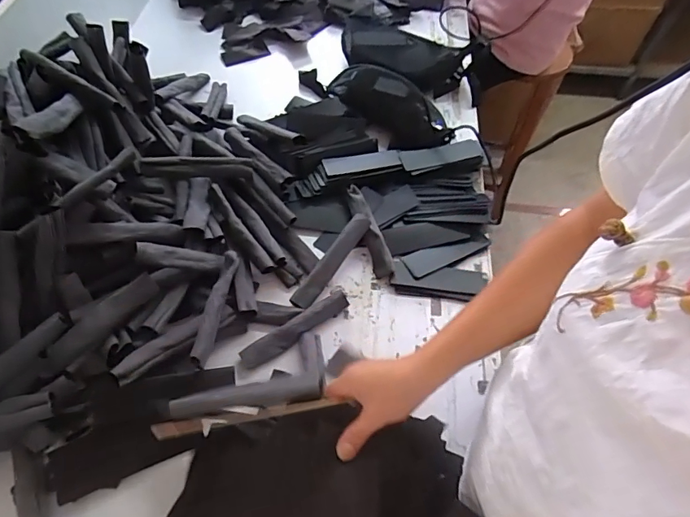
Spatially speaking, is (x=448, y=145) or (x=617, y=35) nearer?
(x=448, y=145)

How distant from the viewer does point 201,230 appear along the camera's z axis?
28.62 inches

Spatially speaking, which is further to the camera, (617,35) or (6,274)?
(617,35)

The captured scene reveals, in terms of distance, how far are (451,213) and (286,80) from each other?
536 mm

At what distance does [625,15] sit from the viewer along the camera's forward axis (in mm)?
1844

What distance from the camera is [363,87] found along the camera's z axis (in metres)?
0.983

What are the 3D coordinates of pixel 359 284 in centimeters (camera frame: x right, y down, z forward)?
(2.2, 4.5, 77.5)

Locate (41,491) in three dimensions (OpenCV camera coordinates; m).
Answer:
(-0.384, 0.295, 0.553)

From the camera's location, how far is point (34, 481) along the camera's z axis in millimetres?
552

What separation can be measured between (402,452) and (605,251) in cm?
29.8

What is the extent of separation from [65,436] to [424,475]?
0.477 meters

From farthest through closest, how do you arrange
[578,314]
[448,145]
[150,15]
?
[150,15] > [448,145] > [578,314]

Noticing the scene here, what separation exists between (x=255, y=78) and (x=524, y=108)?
81.5cm

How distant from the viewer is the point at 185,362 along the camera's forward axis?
0.631 m

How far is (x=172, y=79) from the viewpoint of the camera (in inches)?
39.30

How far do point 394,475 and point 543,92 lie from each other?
4.327 ft

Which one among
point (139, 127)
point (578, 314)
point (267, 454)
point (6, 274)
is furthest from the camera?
point (139, 127)

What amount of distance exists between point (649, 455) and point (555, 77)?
144.6cm

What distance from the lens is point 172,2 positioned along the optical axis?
4.136 ft

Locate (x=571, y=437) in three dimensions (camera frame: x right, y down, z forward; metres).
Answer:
(0.127, 0.101, 0.269)

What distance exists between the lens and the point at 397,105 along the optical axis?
0.980m

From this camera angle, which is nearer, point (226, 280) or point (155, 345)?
point (155, 345)

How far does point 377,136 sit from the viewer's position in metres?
0.948
